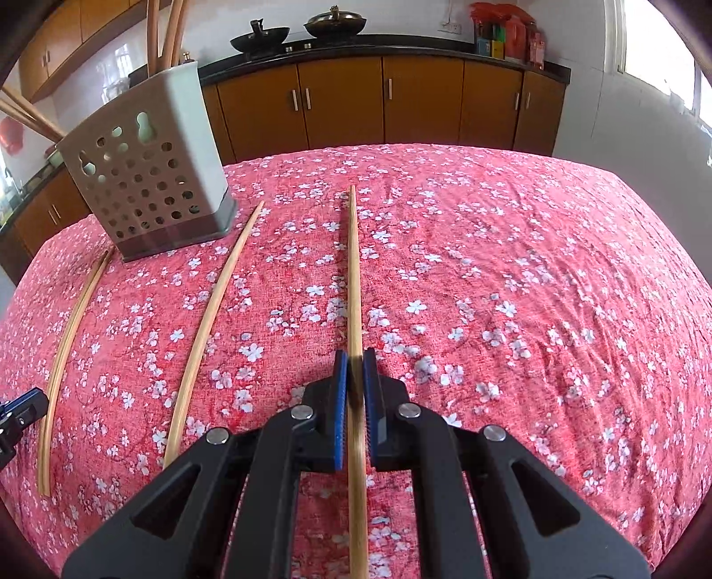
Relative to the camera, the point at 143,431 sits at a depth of 0.104 metres.
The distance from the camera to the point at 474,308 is 0.147 metres.
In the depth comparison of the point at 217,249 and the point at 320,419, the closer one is the point at 320,419.
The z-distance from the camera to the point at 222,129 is 1.044 metres.
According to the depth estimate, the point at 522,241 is 0.185 metres from the camera.
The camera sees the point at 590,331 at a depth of 0.127 metres.
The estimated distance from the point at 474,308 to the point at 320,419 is 0.108 metres.
